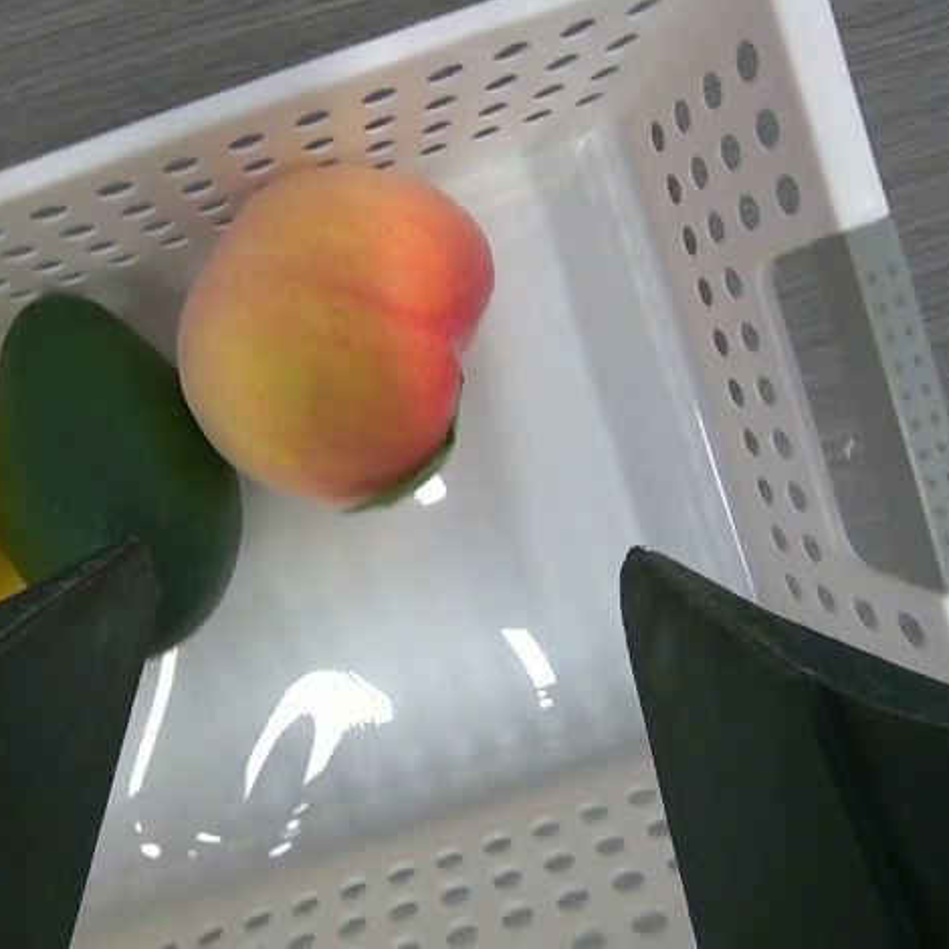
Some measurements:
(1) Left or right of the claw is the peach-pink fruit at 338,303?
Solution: Hmm, left.
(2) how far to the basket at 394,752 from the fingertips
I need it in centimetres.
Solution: Close to 12.2 centimetres.
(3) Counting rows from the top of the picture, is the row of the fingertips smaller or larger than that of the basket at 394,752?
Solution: The row number is smaller for the fingertips.
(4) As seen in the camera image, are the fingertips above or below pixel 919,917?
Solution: The fingertips appear above pixel 919,917 in the camera image.
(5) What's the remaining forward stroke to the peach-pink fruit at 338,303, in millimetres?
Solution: I'd say 46 millimetres.
